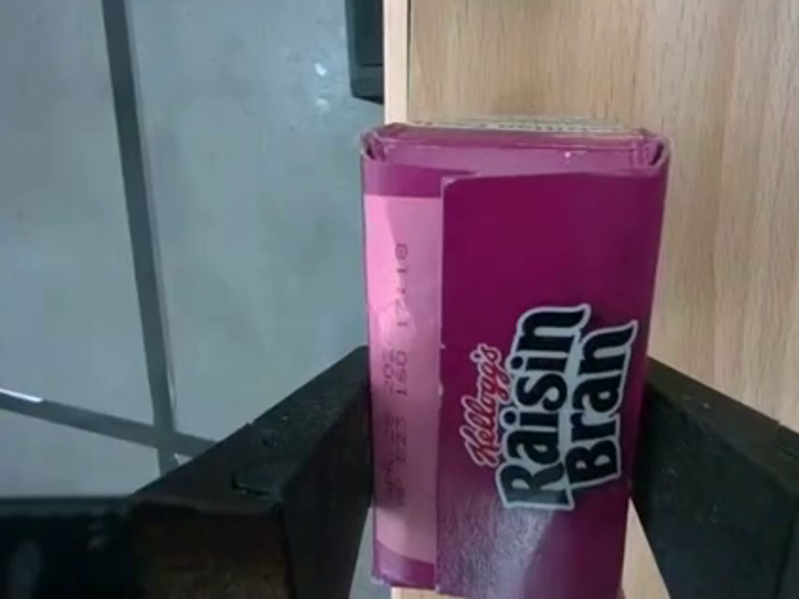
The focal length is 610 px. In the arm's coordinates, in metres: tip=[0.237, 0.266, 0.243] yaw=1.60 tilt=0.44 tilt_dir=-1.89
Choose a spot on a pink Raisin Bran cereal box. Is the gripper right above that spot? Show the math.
Pink Raisin Bran cereal box: pixel (521, 355)
Going straight down, the gripper lands at: (497, 372)
Offset right in the image ≈ 0.011 m
Offset up in the image ≈ 0.014 m
Image right, in the arm's axes = (cos(yaw), sin(yaw)) = (cos(1.60), sin(1.60)) = (-0.029, 1.000)
Image up, in the arm's axes = (-sin(yaw), cos(yaw)) = (-1.000, -0.029)
Move = offset right × image right + offset up × image up = 0.011 × (-0.029, 1.000) + 0.014 × (-1.000, -0.029) = (-0.014, 0.011) m
Goal = tip + move = (0.237, 0.266) + (-0.014, 0.011) = (0.223, 0.277) m
Distance to move = √((-0.014)² + 0.011²) = 0.018 m
Lined up (within 0.02 m)? 0.018 < 0.02, so yes
